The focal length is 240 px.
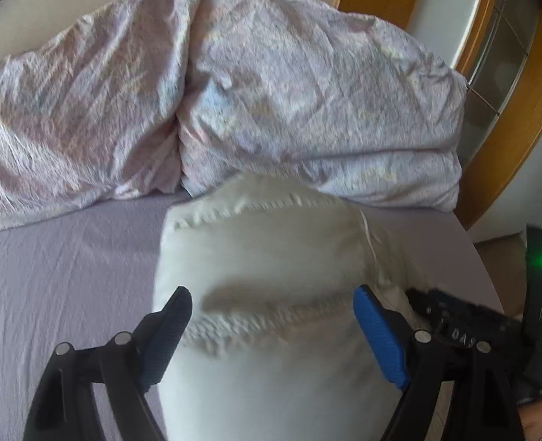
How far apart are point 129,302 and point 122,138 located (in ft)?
0.661

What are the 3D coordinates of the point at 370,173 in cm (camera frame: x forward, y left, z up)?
(37.6, -17.0, 8.2)

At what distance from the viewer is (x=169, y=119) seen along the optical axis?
28.4cm

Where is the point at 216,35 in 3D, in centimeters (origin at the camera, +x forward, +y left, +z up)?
(23.6, 7.2, 24.4)

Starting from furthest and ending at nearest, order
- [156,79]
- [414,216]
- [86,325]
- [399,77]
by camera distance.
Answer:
[414,216], [399,77], [156,79], [86,325]

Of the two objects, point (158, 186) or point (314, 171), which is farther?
point (314, 171)

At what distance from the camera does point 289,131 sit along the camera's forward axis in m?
0.310

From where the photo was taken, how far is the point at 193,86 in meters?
0.280

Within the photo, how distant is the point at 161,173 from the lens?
12.00 inches

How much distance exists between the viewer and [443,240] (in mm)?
389

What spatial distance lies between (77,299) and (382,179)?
1.574 feet

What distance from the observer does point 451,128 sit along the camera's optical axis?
35.4 centimetres

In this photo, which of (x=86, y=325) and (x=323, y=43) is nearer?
(x=86, y=325)

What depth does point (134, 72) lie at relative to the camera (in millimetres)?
225

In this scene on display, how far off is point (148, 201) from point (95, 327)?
0.194 metres

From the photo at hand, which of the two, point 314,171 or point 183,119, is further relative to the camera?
point 314,171

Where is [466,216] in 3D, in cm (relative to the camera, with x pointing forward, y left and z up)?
(114.0, -124.5, 3.9)

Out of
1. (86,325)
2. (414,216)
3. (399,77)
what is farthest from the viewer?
(414,216)

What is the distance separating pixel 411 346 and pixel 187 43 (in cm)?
35.8

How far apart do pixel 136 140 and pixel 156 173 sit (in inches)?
2.24

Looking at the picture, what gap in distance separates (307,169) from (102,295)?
0.334 meters

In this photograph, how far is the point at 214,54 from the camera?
252mm

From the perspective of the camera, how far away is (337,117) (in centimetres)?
30.4
